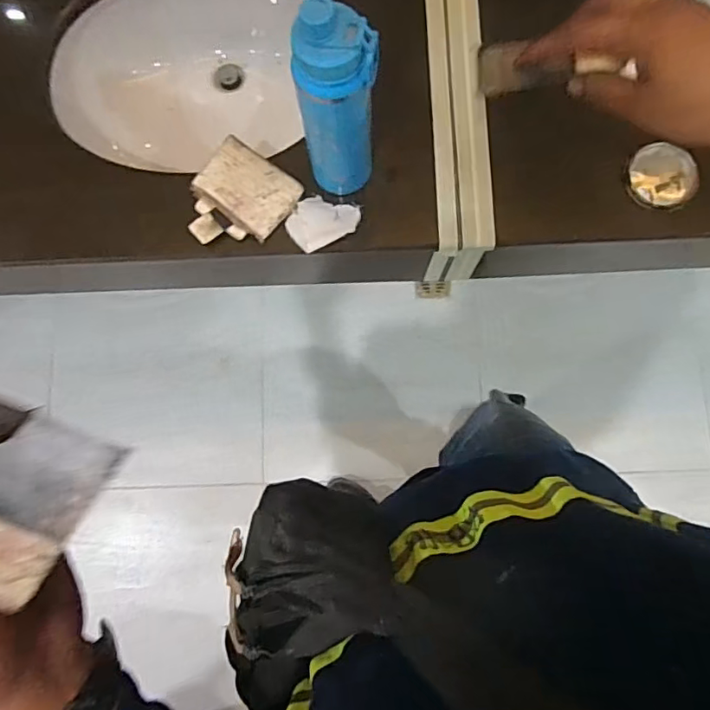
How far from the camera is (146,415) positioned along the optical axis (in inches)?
62.08

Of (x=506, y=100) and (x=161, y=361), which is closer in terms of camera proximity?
(x=506, y=100)

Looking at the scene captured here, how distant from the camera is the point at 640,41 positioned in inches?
12.54

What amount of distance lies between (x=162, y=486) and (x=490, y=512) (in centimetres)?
131.9

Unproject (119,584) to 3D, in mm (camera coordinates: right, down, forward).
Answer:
(-617, 602, 1406)

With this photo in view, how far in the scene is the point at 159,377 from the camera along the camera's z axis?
5.306 ft

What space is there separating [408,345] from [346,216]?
33.84 inches

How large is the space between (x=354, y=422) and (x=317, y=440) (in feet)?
0.382

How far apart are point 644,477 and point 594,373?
1.025 ft

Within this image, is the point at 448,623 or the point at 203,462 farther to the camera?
the point at 203,462

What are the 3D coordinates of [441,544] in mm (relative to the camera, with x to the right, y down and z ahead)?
(56, 123, 350)

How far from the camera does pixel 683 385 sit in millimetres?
1491

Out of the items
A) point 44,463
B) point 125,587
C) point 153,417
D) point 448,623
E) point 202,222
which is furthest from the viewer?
point 153,417

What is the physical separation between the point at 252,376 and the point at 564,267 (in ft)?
3.057

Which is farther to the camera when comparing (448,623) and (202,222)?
(202,222)

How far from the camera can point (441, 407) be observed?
152.9 centimetres

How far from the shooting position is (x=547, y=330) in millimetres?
1552

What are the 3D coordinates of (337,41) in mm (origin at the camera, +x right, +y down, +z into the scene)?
(-16, -279, 478)

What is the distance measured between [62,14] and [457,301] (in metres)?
1.098

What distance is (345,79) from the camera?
513mm

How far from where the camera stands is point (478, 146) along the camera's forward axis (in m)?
0.733

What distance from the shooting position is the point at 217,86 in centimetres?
96.8

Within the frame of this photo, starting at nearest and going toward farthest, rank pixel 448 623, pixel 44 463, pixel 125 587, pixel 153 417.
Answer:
pixel 44 463, pixel 448 623, pixel 125 587, pixel 153 417
